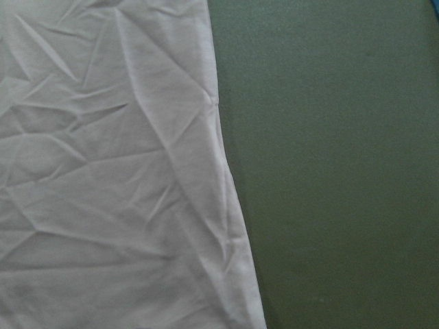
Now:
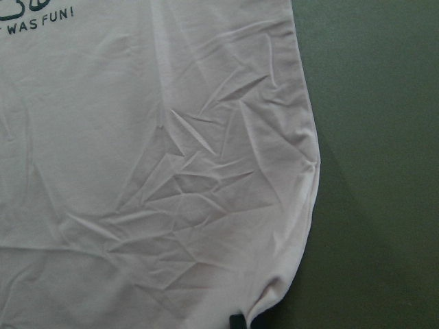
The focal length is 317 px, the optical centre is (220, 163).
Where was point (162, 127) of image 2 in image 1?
[2, 38]
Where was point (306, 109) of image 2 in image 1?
[204, 21]
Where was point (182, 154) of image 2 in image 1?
[28, 78]
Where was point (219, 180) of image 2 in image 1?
[79, 115]
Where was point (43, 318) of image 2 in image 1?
out of view
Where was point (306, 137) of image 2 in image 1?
[202, 59]
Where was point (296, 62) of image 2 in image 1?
out of view
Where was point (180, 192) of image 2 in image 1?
[21, 132]
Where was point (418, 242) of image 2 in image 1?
[337, 199]
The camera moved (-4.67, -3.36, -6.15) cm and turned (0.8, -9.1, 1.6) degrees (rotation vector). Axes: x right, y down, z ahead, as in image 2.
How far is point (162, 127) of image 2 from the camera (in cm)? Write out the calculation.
Match in image 1: (2, 38)
Lens distortion: small
Without the rotation = (2, 38) rotated by (-0.8, 9.1, -1.6) degrees = (67, 59)
Disparity in x = 67 - 162 = -95 px
Pixels from centre = 67 - 220 = -153 px
Depth = (focal length · move right - pixels from centre · move ahead) / disparity = (317 · (-4.67) - (-153) · (-6.15)) / (-95) = (-1480.39 - 940.95) / (-95) = -2421.34 / (-95) = 25.5 cm
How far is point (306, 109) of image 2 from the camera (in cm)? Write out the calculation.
Match in image 1: (204, 21)
Lens distortion: small
Without the rotation = (204, 21) rotated by (-0.8, 9.1, -1.6) degrees = (251, 26)
Disparity in y = 26 - 109 = -83 px
Pixels from centre = 26 - 163 = -137 px
Depth = (focal length · move down - pixels from centre · move ahead) / disparity = (317 · (-3.36) - (-137) · (-6.15)) / (-83) = (-1065.12 - 842.55) / (-83) = -1907.67 / (-83) = 23.0 cm
